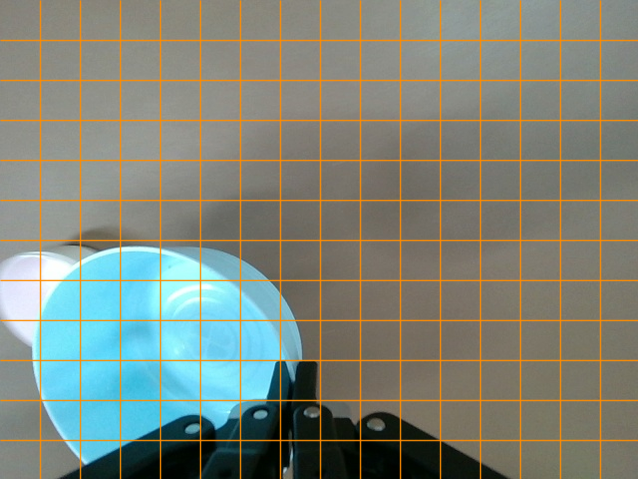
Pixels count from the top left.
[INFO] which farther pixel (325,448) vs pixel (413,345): pixel (413,345)
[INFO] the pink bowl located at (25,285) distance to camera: 38 cm
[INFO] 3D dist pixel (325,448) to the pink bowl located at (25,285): 42 cm
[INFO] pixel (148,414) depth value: 18 cm
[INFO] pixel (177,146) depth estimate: 35 cm
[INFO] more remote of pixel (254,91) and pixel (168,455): pixel (254,91)
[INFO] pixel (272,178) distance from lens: 35 cm
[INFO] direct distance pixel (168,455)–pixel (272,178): 28 cm
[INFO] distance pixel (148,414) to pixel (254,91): 25 cm
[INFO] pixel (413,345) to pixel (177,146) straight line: 30 cm
